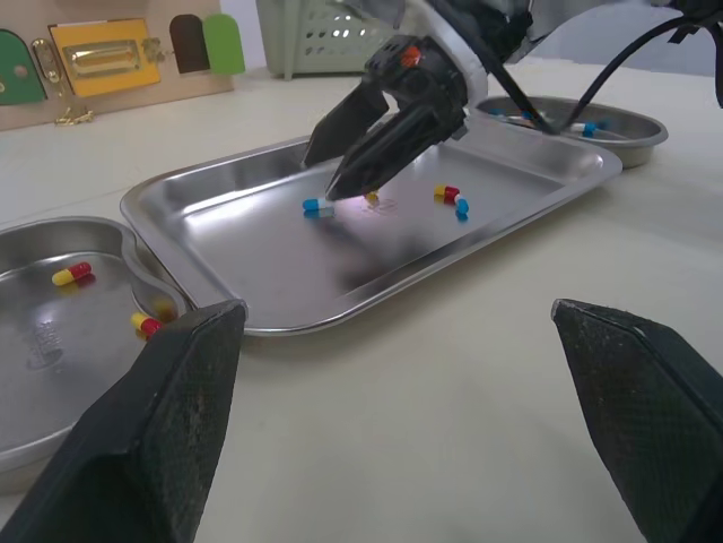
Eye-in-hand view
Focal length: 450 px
Query: How far away does the blue-white capsule at <460, 206> sit from the point where this was shot (cm)? No need to be exact.
Result: approximately 29 centimeters
Query: The spot at <574, 192>: less than 13 centimeters from camera?
Result: no
Query: Need to know if the spot at <266, 17> is further from the camera than the spot at <203, 345>.
Result: yes
Query: Would you say the spot at <198, 197> or the spot at <228, 261> is farther from the camera?
Result: the spot at <198, 197>
Query: Please report the distance between the lens and the spot at <429, 263>. Measure in cm. No need to be exact.
Result: approximately 20 centimeters
Query: Range to the spot at <209, 100> (cm)? No need to be exact.
Result: approximately 59 centimeters
